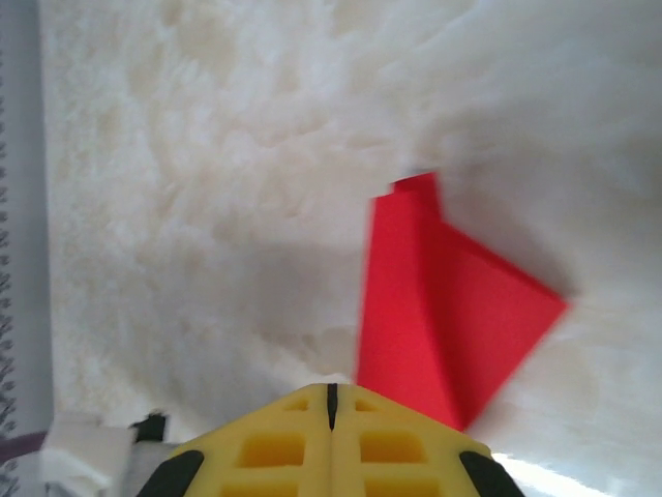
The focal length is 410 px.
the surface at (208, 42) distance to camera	27 centimetres
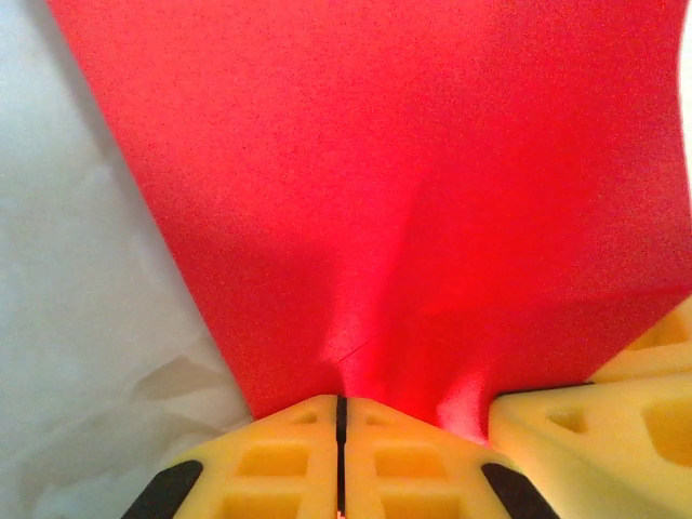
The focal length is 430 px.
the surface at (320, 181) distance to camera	7 centimetres
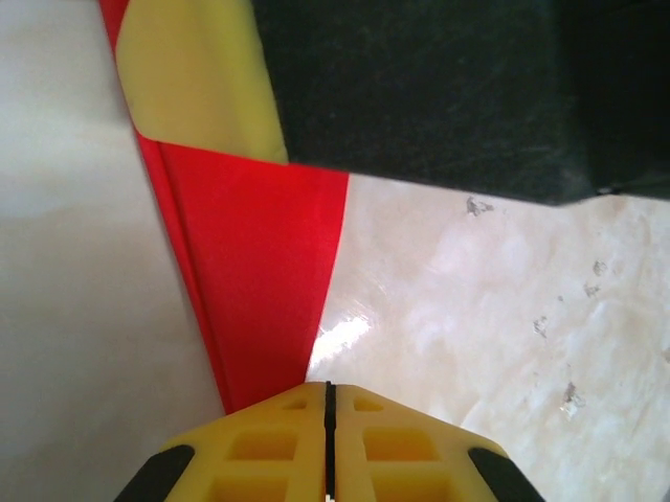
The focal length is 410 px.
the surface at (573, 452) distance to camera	17 centimetres
